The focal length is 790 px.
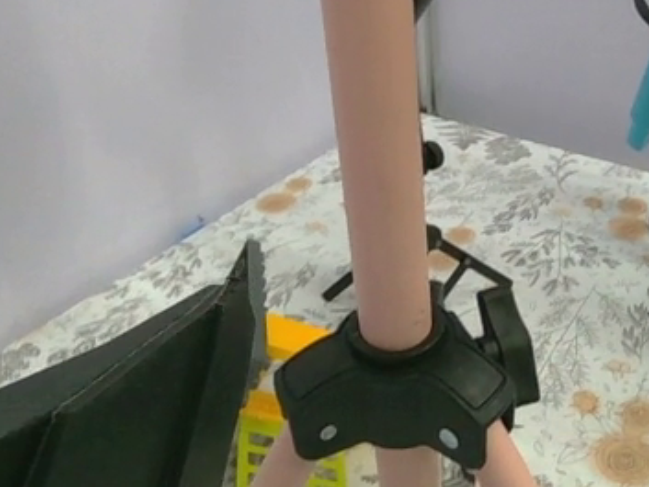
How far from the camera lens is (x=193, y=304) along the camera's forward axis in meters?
0.14

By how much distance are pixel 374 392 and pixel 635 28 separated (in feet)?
2.41

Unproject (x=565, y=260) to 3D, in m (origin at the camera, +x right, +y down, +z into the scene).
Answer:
(0.216, 0.015, 0.688)

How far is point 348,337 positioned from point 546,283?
49.5 cm

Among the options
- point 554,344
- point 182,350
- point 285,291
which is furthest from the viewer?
point 285,291

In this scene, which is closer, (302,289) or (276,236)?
(302,289)

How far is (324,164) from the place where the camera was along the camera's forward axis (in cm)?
89.2

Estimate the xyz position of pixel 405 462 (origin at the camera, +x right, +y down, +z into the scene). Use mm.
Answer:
(23, 59, 217)

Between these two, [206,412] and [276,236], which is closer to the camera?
[206,412]

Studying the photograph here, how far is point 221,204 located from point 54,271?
0.18 meters

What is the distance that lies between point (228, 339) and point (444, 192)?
688mm

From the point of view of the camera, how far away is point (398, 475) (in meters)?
0.22

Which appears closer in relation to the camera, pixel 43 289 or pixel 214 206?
pixel 43 289

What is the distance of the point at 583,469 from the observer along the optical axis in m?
0.50

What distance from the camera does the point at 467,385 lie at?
7.74 inches

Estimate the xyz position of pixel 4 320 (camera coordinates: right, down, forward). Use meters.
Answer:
(-0.254, 0.061, 0.695)

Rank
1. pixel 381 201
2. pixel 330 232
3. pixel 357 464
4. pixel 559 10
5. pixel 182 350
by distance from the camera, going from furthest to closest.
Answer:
1. pixel 559 10
2. pixel 330 232
3. pixel 357 464
4. pixel 381 201
5. pixel 182 350

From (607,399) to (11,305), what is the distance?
18.86 inches

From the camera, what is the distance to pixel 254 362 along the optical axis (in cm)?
47.5

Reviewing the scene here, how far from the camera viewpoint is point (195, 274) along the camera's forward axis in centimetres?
74.6

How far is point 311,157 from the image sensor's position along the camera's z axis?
3.001 feet

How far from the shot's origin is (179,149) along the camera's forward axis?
0.77 meters

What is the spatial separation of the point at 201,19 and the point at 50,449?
2.306 ft
